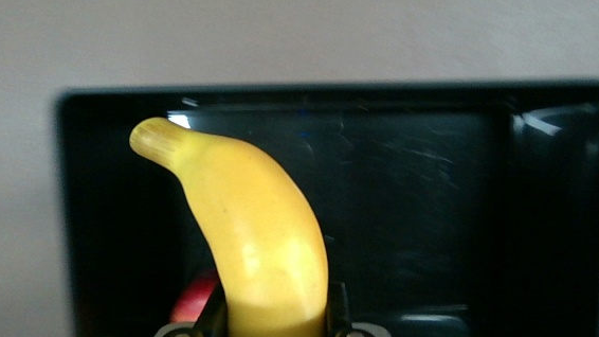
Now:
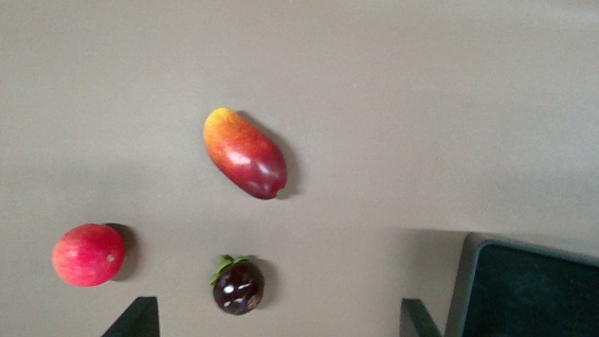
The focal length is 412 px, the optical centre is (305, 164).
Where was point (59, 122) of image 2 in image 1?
out of view
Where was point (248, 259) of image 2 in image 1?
out of view
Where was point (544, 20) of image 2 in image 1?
out of view
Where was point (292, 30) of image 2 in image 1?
out of view
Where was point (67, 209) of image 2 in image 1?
out of view
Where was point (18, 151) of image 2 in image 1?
out of view
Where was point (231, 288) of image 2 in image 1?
out of view
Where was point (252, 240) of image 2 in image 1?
out of view
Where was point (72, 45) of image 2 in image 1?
out of view
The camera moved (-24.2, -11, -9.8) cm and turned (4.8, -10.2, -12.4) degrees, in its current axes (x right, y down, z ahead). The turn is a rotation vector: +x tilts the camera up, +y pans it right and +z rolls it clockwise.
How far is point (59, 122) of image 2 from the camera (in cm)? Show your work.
In image 1: out of view, so can't triangulate
Depth by eye ≈ 55.8 cm
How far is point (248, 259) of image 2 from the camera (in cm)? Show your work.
In image 1: out of view, so can't triangulate
Depth by eye ≈ 49.4 cm
